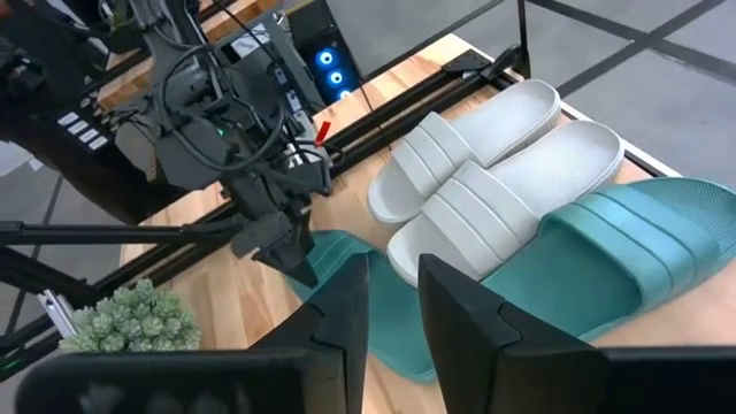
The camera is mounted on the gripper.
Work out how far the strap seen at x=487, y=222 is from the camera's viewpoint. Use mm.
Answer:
roughly 342 mm
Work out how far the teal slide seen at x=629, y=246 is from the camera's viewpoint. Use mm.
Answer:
roughly 272 mm
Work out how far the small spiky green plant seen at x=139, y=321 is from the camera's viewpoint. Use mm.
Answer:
roughly 414 mm
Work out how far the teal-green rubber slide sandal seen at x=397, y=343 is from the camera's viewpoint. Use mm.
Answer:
roughly 392 mm
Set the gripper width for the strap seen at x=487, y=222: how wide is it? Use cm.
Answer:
roughly 9.5 cm
